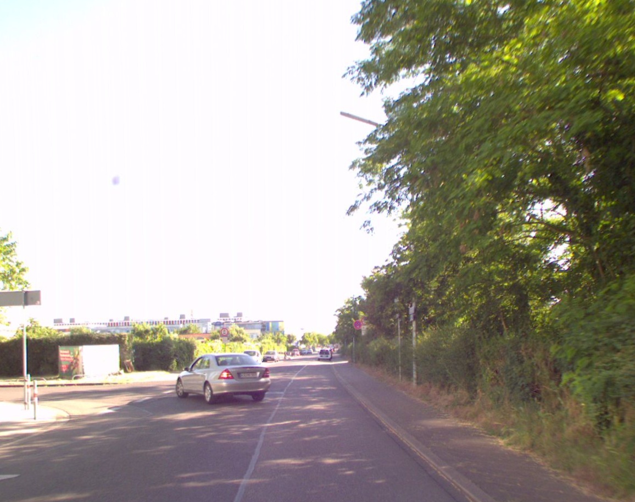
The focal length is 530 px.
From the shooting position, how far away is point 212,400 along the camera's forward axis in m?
14.2

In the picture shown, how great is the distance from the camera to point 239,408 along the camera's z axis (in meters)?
12.4

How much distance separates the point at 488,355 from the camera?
11019 mm

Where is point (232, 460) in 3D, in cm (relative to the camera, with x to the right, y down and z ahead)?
(-114, 271, 662)

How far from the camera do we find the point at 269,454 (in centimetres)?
705

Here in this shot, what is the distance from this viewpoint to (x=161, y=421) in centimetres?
1079

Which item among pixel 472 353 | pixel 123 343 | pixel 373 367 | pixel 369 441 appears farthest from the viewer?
pixel 123 343

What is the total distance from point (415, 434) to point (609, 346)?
3.46 metres

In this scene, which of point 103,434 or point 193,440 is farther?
point 103,434

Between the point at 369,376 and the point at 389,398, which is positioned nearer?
the point at 389,398

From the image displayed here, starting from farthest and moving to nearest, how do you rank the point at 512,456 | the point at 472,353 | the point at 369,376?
the point at 369,376 > the point at 472,353 > the point at 512,456

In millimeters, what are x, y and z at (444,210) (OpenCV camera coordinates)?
(1514, -446, 6731)

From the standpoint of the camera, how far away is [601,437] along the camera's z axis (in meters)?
5.82

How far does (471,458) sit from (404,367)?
1283cm

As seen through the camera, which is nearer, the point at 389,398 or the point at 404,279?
the point at 404,279

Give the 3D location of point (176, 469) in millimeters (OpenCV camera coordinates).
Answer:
(-1765, 2664, 6188)

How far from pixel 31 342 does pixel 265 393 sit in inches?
1017

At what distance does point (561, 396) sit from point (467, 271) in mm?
6257

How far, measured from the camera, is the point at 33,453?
24.9 feet

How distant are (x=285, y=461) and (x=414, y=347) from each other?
31.7ft

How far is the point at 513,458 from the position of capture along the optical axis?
6.46m

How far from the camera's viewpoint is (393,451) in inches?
287

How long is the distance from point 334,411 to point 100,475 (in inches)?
254
